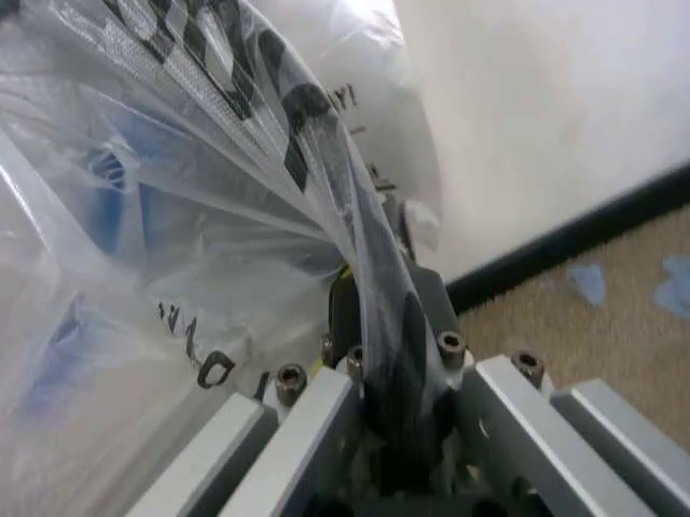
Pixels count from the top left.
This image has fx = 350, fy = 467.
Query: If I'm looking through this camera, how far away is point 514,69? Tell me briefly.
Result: Point 514,69 appears at a camera distance of 366 millimeters.
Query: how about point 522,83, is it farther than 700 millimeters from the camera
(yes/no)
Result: no
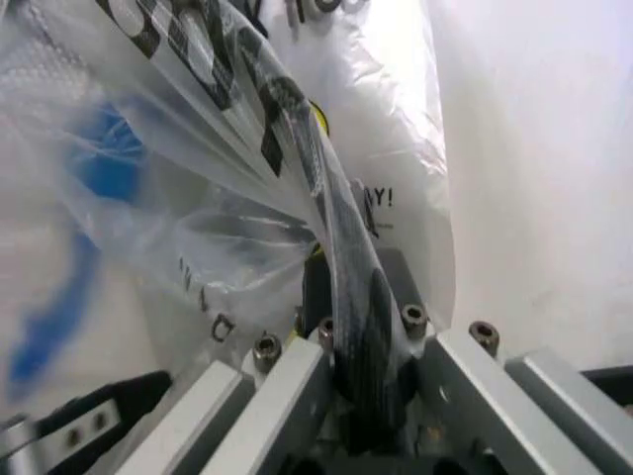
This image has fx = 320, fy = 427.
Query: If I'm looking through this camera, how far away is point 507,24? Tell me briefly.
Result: Point 507,24 appears at a camera distance of 319 millimeters.
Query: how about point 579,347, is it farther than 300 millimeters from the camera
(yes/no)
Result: yes
